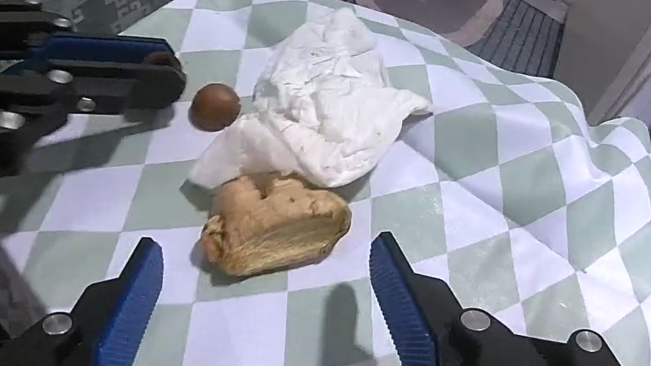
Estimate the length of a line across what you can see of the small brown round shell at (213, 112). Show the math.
True size ~ 2.0 cm
Edge pixels: (207, 131), (223, 84)
Size in the image = sqrt((223 - 207)**2 + (131 - 84)**2) = 50 px
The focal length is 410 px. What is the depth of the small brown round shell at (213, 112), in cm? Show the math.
Distance from the camera = focal length * true size / size in the image = 410 * 2.0 / 50 = 16.4 cm
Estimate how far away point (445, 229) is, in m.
0.14
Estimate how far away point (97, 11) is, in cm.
52.5
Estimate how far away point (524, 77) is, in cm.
22.1
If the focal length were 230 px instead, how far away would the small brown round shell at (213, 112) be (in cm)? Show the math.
Distance from the camera = focal length * true size / size in the image = 230 * 2.0 / 50 = 9.2 cm
